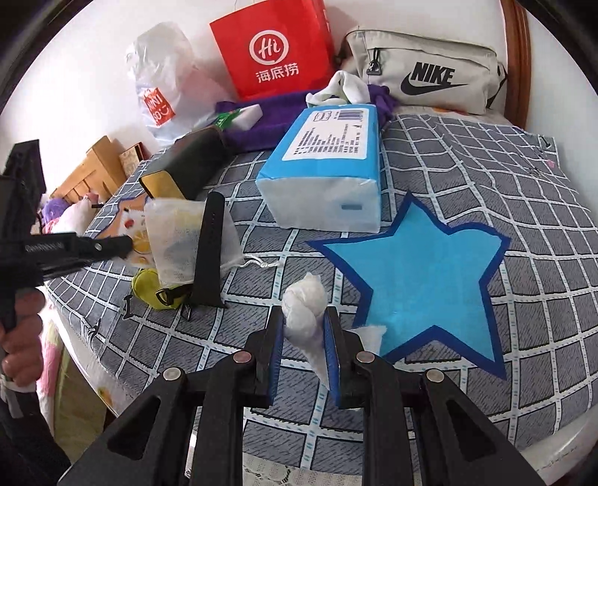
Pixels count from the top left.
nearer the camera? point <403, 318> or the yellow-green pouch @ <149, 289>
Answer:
point <403, 318>
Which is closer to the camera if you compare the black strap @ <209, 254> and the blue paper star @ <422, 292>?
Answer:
the blue paper star
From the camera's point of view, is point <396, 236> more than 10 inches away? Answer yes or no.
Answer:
no
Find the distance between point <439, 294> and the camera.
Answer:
5.0 inches
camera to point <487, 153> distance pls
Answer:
8.6 inches
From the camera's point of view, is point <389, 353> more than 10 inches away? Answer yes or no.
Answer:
no
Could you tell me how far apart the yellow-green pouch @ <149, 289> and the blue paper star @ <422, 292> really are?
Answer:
8.4 inches
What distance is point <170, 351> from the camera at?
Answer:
5.8 inches
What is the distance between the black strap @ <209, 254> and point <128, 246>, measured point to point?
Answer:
3.1 inches
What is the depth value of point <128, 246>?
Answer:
6.3 inches
